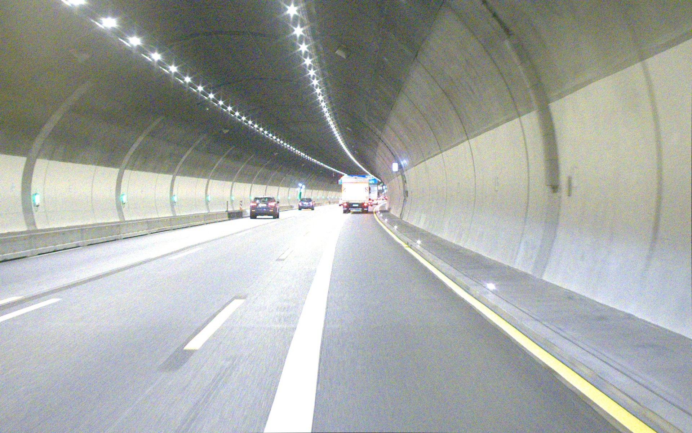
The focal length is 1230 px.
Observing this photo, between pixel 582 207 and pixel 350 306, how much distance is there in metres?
4.70

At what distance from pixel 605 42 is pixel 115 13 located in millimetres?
27628

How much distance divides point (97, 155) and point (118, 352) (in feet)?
164

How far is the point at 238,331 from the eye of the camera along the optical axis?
545 inches

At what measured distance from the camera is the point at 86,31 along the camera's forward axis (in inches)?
1661

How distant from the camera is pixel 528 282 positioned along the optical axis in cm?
2010

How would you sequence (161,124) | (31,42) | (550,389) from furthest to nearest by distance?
(161,124)
(31,42)
(550,389)

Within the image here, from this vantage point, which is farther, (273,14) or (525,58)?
(273,14)

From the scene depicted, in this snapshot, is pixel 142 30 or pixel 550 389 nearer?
pixel 550 389

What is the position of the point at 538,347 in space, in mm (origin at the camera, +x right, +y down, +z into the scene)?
(1992, 1373, 12632)

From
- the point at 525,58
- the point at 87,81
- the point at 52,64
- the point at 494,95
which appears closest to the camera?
the point at 525,58

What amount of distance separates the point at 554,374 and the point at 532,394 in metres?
1.13

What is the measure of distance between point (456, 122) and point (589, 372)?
27.9 m

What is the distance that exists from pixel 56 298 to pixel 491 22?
957cm

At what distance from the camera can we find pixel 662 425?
8.11 meters

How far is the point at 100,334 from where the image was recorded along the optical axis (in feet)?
44.6

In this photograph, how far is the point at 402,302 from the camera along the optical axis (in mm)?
18003

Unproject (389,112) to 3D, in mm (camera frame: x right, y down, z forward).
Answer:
(2346, -5079, 63060)

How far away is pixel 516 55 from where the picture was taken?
74.4ft

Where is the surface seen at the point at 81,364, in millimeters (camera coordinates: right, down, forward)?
(-2351, 1358, 11098)

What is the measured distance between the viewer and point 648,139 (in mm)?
15221

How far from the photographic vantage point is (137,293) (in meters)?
19.0

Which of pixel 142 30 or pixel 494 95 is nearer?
pixel 494 95
